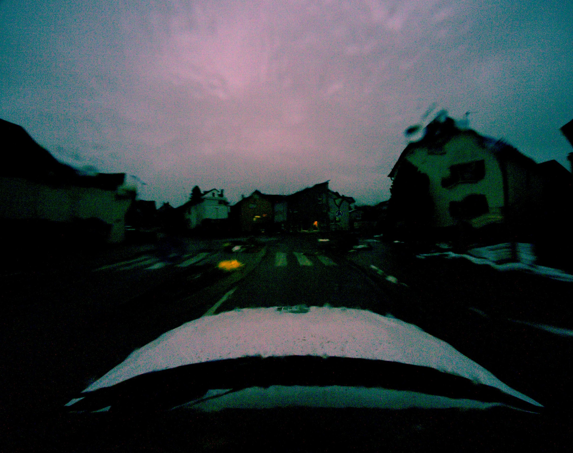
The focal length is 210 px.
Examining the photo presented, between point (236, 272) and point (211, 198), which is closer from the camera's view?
point (236, 272)

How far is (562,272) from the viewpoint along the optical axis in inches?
209

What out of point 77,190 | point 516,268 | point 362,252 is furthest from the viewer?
point 77,190

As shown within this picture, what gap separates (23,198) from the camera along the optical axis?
16791mm

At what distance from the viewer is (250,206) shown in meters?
58.6

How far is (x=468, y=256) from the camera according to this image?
826 centimetres

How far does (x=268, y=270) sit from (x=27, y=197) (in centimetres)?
2255

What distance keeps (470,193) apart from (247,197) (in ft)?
163

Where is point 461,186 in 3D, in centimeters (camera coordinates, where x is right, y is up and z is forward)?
(1320, 294, 1659)

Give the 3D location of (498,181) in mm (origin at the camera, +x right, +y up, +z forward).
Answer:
(14350, 3014, 14807)

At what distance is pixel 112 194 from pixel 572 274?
2786 cm

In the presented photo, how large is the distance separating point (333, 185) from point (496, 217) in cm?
1147

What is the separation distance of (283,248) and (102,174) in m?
21.1

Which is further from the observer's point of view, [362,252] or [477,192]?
[477,192]

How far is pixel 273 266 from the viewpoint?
26.1ft

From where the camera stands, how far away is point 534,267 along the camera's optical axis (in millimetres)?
6019

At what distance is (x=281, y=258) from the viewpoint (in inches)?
395

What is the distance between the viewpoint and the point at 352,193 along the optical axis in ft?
50.3

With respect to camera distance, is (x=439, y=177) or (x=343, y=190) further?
(x=439, y=177)

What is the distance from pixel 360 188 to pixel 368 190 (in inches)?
26.6

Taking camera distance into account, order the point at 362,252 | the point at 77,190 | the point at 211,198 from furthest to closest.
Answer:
the point at 211,198 → the point at 77,190 → the point at 362,252

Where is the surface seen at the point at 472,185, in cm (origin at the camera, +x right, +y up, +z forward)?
(1360, 293, 1599)

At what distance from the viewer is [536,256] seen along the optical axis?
6.08 meters
